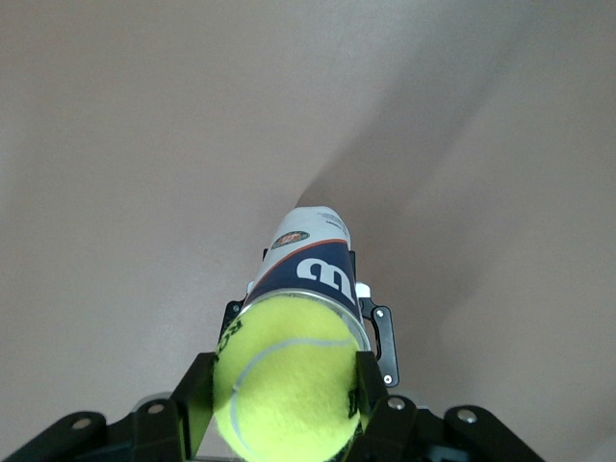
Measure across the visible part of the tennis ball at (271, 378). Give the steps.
Actual span ≈ 5.4 cm
Edges: (214, 379), (355, 378)
Span in the image = sqrt((355 - 214)^2 + (379 - 378)^2) = 141 px
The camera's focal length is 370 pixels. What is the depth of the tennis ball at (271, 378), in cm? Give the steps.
Depth = focal length * actual span / span in the image = 370 * 5.4 / 141 = 14.2 cm
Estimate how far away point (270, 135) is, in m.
0.372
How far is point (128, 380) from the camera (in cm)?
47.1
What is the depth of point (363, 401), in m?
0.132
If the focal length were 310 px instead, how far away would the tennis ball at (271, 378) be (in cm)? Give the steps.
Depth = focal length * actual span / span in the image = 310 * 5.4 / 141 = 11.9 cm
